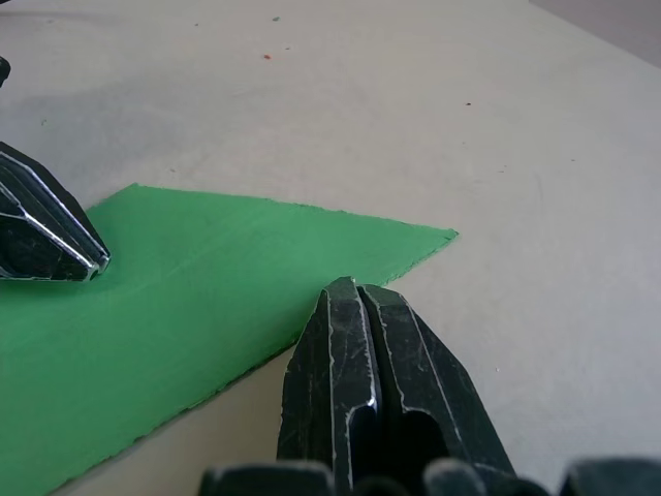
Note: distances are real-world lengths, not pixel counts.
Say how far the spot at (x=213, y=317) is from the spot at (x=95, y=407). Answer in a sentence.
As the crow flies, the spot at (x=213, y=317) to the spot at (x=95, y=407) is 1.2 in.
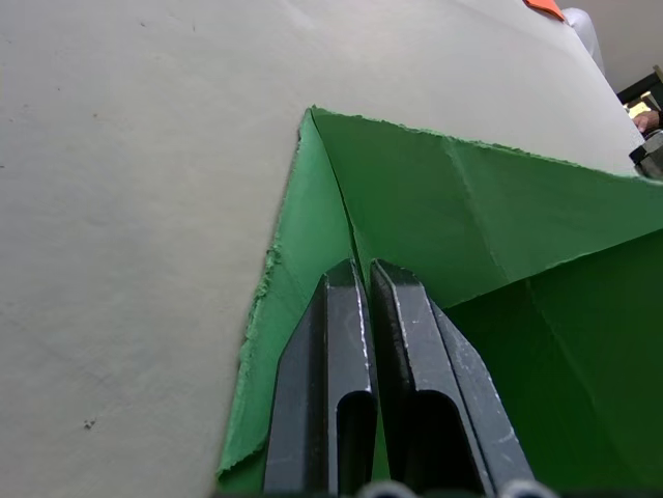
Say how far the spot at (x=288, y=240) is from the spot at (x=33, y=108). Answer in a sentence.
As the crow flies, the spot at (x=288, y=240) to the spot at (x=33, y=108) is 2.3 in.
